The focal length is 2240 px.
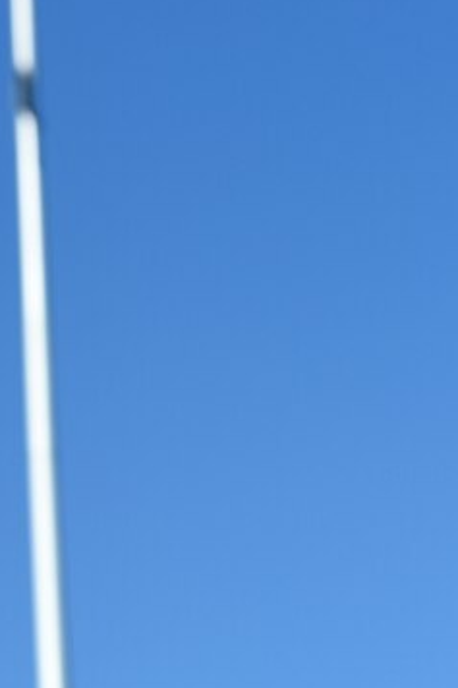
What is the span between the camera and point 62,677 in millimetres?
18790

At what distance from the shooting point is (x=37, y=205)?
21386 mm

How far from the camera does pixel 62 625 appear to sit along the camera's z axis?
19043mm

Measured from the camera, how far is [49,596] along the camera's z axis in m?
19.2

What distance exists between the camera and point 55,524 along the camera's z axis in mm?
19675

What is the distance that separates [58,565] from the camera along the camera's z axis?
1935 centimetres

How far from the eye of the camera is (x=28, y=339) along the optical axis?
20.9m
